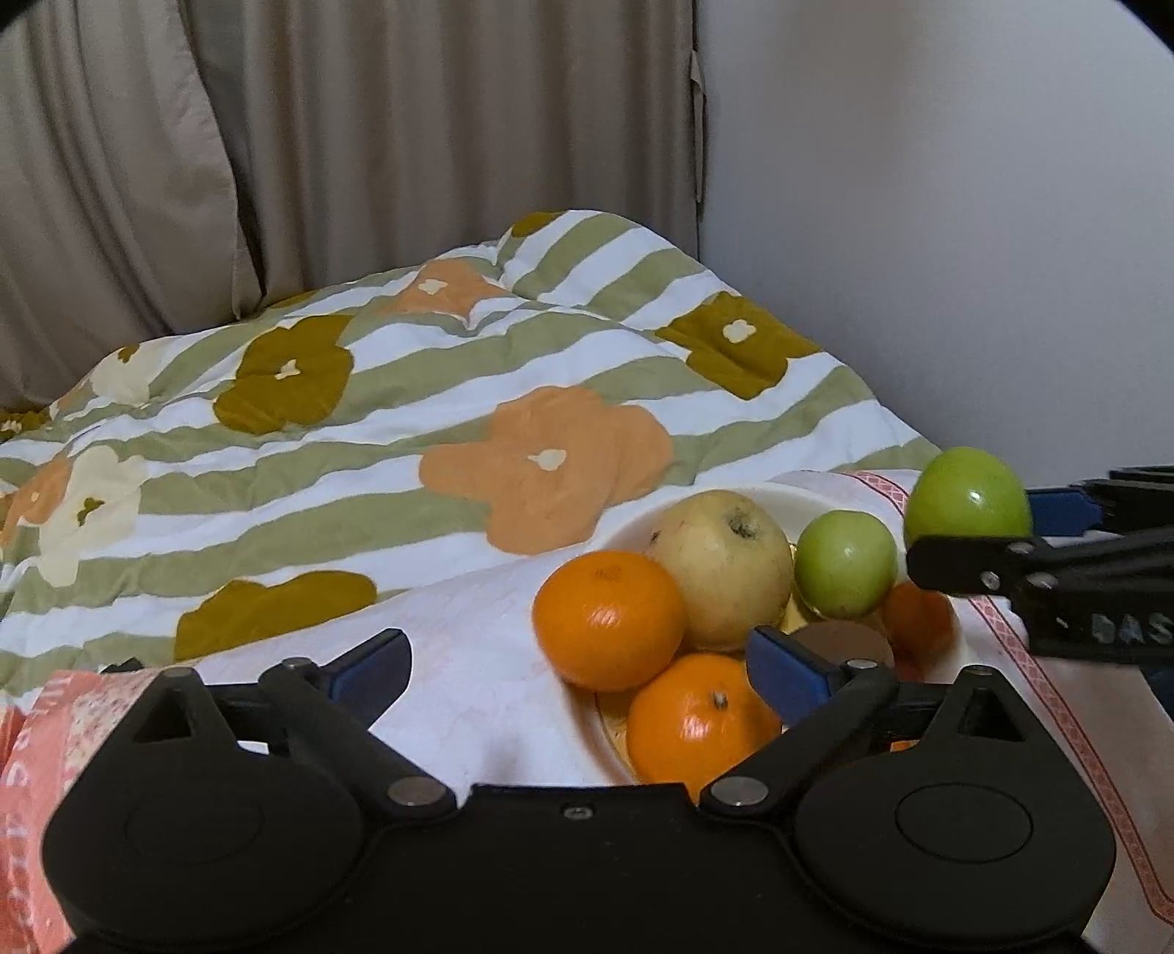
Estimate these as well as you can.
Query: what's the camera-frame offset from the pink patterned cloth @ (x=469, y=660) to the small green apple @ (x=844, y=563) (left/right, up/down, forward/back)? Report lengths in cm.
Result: Right 17.5 cm, up 4.9 cm and back 2.5 cm
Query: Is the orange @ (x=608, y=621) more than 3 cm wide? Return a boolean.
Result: True
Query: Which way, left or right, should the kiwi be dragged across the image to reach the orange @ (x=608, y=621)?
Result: Left
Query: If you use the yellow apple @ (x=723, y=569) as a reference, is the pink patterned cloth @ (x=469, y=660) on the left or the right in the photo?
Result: Left
